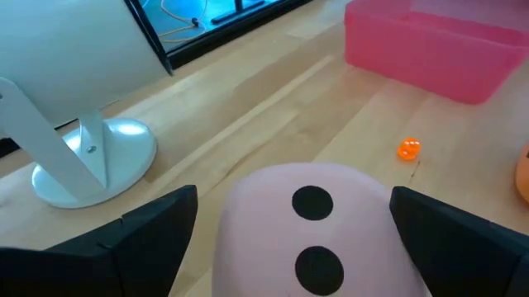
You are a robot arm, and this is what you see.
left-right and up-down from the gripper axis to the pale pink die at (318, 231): right: 0.009 metres; down: 0.005 metres
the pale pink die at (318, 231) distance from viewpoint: 0.096 metres
